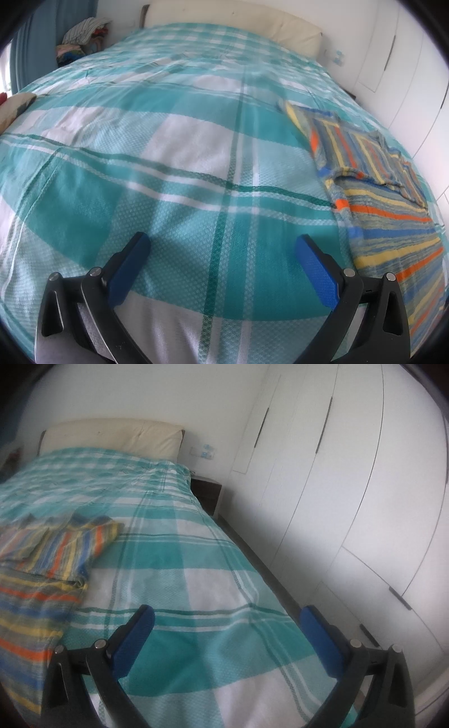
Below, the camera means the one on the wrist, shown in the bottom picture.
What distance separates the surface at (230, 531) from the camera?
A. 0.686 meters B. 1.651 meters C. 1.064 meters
B
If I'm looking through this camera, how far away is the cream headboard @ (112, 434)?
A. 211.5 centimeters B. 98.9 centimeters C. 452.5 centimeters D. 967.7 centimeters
B
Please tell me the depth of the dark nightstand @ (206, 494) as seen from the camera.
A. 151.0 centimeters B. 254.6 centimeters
A
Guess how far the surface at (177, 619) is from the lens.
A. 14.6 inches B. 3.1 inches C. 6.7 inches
C
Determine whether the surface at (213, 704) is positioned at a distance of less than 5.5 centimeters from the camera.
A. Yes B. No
B
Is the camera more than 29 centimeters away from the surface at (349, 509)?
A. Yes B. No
A
